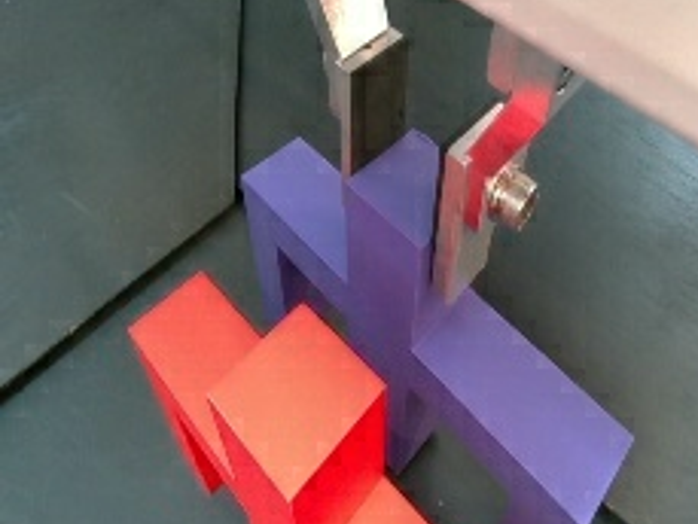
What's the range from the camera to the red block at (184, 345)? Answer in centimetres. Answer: About 16.1 centimetres.
